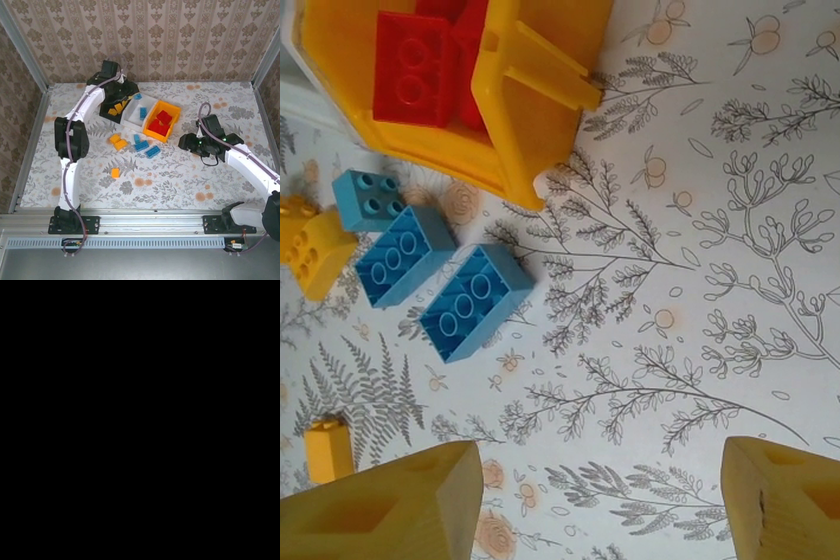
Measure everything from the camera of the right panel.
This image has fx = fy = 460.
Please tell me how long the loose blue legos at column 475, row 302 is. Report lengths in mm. It's about 68 mm long.
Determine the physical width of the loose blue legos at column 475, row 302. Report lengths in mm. Close to 36 mm.
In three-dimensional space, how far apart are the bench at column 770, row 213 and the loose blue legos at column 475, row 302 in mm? I'd say 150 mm.
